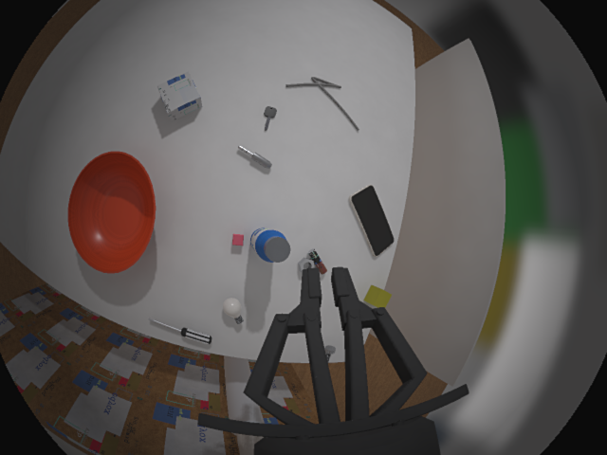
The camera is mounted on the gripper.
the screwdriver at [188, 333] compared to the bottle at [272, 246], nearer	the bottle
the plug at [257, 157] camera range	0.320 m
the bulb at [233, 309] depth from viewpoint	0.296 m
